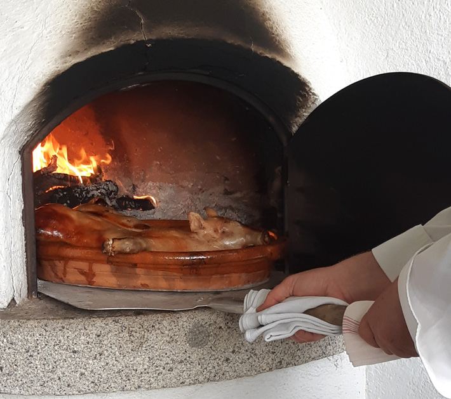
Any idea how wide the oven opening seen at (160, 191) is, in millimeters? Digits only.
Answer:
582
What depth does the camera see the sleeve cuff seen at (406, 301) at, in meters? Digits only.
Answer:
1.320
